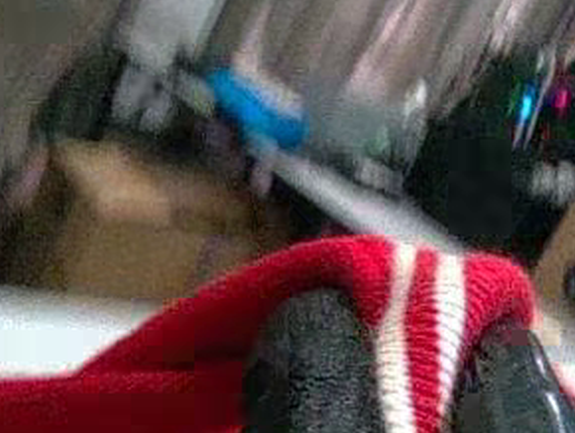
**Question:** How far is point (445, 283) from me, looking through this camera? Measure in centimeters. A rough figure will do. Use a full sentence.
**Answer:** The range from the camera to point (445, 283) is 8cm.

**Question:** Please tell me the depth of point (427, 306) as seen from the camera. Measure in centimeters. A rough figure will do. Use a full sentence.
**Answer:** The distance between the lens and point (427, 306) is 8cm.

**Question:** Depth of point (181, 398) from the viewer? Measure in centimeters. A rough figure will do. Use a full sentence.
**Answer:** From the viewpoint of this photo, point (181, 398) is 10cm away.

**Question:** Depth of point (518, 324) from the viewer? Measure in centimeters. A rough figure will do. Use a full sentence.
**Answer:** The camera is separated from point (518, 324) by 8cm.

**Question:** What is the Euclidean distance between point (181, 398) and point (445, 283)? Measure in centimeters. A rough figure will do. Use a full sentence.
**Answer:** Measured in 3D, the distance from point (181, 398) to point (445, 283) is 4cm.

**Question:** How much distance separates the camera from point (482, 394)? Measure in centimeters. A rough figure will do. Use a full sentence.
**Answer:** Along the camera's viewing axis, point (482, 394) is 7cm out.

